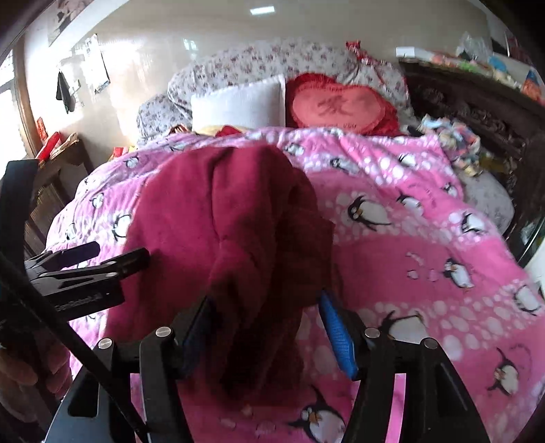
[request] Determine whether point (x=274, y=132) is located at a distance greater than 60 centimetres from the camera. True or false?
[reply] false
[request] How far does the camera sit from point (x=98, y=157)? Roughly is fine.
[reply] ~132 centimetres
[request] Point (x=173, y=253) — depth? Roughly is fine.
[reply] ~15 centimetres
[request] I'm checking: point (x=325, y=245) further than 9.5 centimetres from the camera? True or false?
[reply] true
